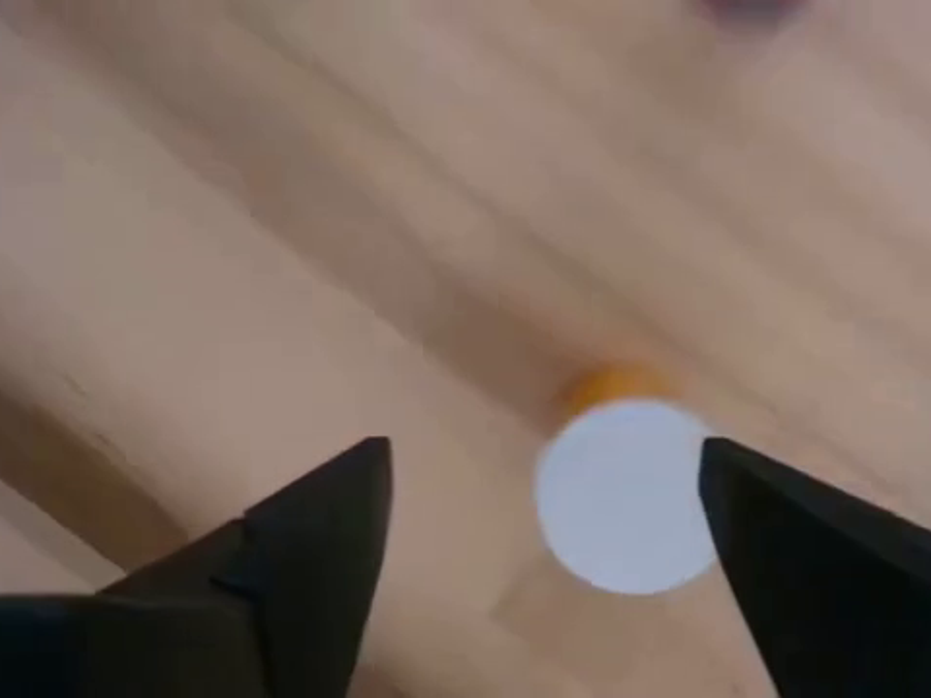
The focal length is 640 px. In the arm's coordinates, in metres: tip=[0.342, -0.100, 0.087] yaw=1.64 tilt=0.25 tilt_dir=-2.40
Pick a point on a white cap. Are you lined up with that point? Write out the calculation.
White cap: pixel (625, 493)
Going straight down, the gripper lands at: (576, 360)
Error right in the picture ~ 0.014 m
Error up in the picture ~ -0.019 m
Picture right, in the arm's axes = (cos(yaw), sin(yaw)) = (cos(1.64), sin(1.64)) = (-0.069, 0.998)
Picture up, in the arm's axes = (-sin(yaw), cos(yaw)) = (-0.998, -0.069)
Move = error right * picture right + error up * picture up = 0.014 * (-0.069, 0.998) + (-0.019) * (-0.998, -0.069) = (0.018, 0.015) m
New position = tip + move = (0.342, -0.100) + (0.018, 0.015) = (0.360, -0.085) m
Distance to move = sqrt(0.018**2 + 0.015**2) = 0.023 m
Lined up (within 0.02 m)? 0.023 >= 0.02, so no
